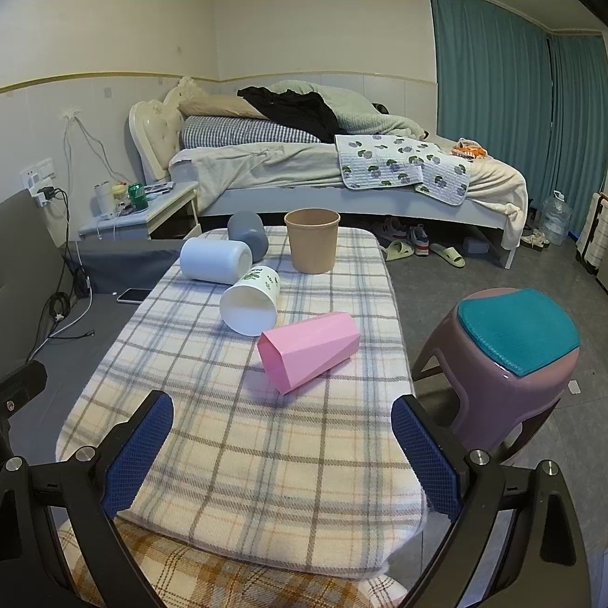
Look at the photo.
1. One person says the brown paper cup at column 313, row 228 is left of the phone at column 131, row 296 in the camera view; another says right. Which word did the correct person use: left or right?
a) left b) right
b
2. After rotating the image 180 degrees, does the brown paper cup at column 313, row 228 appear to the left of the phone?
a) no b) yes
b
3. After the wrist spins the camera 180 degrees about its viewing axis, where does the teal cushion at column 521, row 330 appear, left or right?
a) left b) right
a
